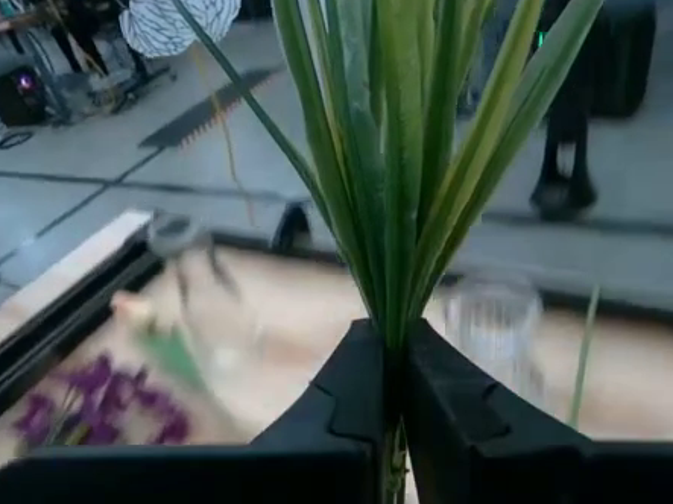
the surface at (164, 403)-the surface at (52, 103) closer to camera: The surface at (164, 403)
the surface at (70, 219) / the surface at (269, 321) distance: 3.0 metres
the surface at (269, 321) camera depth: 0.5 metres
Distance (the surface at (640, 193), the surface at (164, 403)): 2.1 metres
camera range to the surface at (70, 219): 3.0 metres
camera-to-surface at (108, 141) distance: 3.9 metres
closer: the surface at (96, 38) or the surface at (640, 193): The surface at (640, 193)
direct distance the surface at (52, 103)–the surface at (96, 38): 0.7 metres
